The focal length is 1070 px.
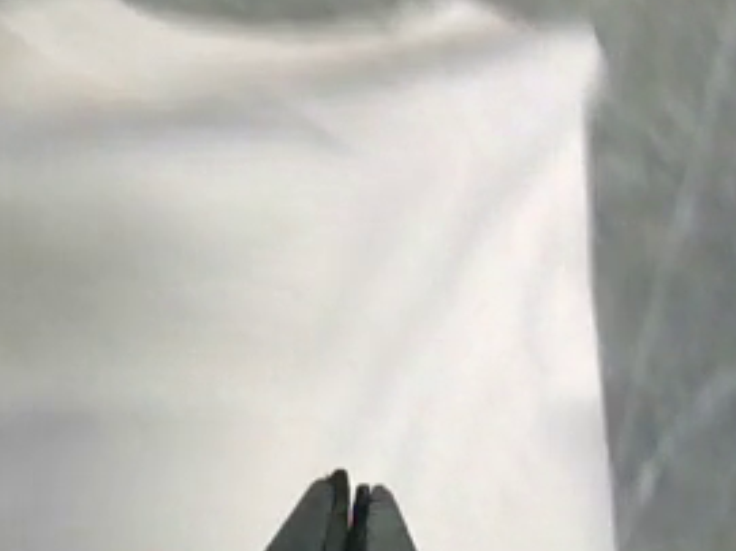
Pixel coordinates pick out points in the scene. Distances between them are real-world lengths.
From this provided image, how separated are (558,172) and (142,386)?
0.154m

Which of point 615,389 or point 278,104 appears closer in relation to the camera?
point 278,104

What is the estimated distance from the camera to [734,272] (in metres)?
0.502

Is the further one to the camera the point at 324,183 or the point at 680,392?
the point at 680,392

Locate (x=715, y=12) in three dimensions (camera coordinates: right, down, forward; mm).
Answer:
(153, -115, 476)

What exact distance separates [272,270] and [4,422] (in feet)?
0.242

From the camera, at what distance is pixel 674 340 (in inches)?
18.40

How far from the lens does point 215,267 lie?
0.852ft

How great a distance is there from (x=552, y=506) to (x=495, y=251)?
0.091m

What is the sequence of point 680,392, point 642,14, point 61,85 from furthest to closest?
point 680,392 > point 642,14 > point 61,85

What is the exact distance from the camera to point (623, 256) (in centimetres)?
43.5

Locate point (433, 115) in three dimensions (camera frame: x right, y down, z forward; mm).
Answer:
(18, -43, 292)

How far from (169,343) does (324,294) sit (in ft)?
0.141

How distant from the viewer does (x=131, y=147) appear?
253mm

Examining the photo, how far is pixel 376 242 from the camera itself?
287 mm

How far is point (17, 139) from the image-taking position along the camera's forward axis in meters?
0.248

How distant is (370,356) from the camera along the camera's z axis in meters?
0.292

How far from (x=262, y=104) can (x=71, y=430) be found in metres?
0.093

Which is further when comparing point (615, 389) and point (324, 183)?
point (615, 389)

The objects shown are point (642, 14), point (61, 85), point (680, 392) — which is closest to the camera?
point (61, 85)

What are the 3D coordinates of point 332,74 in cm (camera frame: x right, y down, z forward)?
(-0.9, -5.5, 30.1)

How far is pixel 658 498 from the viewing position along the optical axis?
1.529 feet
